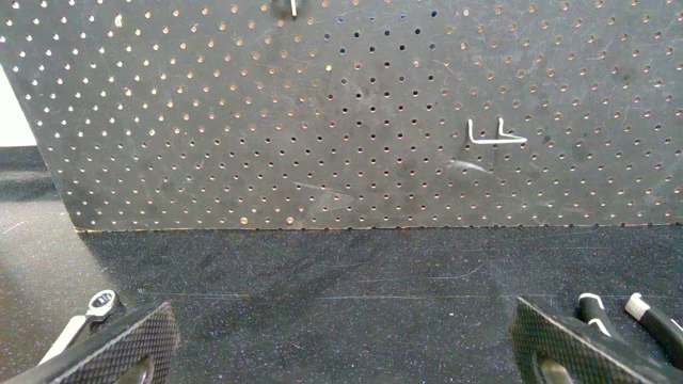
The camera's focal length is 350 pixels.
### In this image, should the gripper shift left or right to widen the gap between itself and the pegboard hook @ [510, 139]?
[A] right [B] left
[B]

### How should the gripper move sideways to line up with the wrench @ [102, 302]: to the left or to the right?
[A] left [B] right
[A]

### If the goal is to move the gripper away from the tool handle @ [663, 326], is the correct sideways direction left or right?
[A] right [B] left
[B]

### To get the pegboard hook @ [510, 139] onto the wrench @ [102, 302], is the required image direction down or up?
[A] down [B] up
[A]

